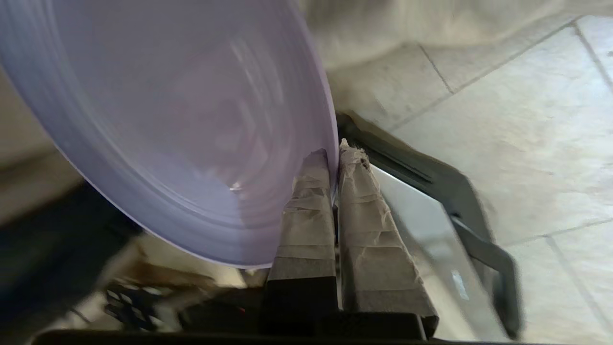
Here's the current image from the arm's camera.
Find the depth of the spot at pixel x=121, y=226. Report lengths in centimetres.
122.3 cm from the camera.

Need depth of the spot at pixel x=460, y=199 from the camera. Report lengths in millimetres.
It's about 462 mm away.

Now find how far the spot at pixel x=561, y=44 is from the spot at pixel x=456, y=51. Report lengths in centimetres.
Straight line: 14.4 cm.

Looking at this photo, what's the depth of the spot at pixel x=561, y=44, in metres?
It's about 0.456 m away.

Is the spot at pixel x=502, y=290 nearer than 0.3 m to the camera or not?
no

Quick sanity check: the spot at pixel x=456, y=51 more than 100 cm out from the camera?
no

